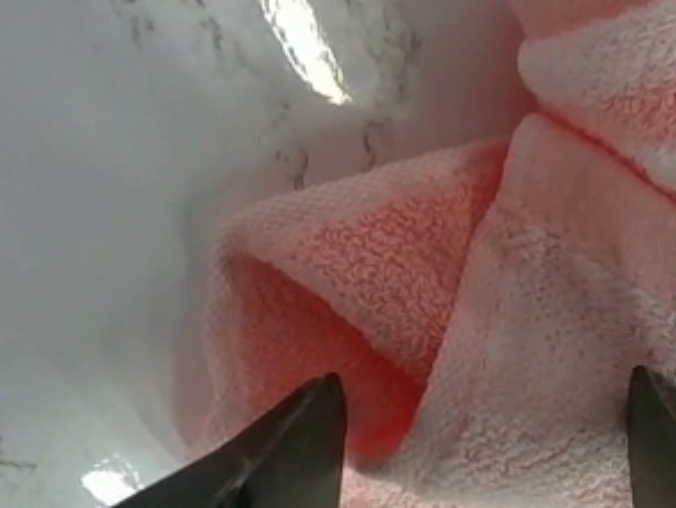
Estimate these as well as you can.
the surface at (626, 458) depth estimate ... 144 mm.
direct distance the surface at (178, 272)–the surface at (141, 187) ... 16 mm.
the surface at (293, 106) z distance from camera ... 148 mm.
